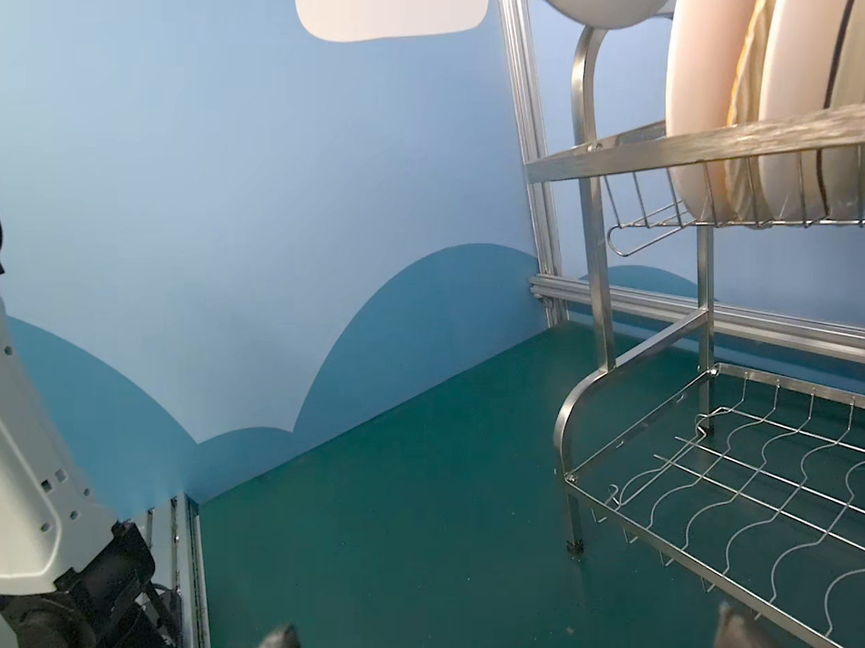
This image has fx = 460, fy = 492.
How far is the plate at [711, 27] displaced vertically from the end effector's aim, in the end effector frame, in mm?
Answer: up: 127
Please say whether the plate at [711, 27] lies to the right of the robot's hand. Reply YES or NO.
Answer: YES.
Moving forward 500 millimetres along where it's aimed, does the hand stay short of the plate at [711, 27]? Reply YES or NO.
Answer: NO.
